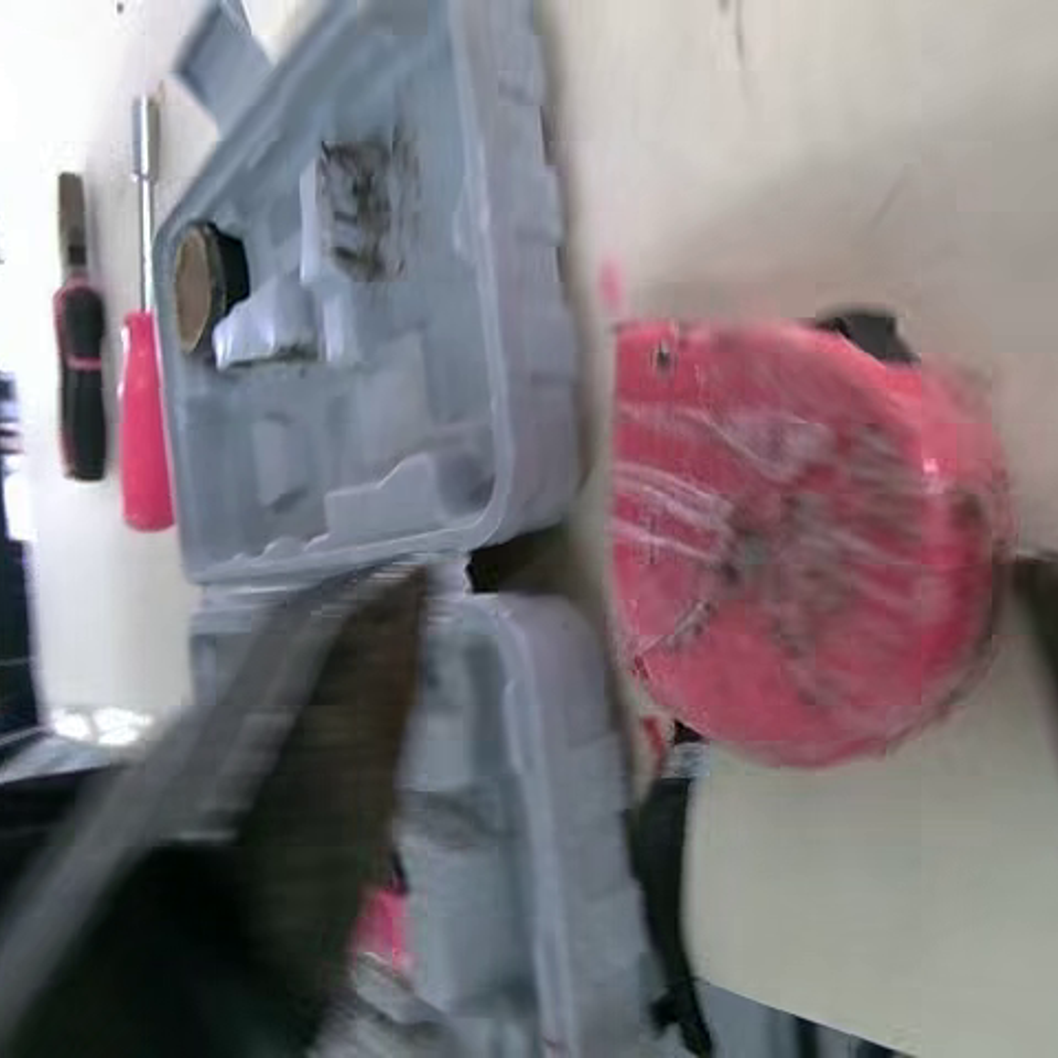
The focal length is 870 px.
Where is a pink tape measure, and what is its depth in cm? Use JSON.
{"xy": [794, 549], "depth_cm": 10.4}
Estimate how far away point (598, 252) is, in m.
0.144
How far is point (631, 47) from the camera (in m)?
0.133
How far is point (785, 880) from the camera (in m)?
0.126
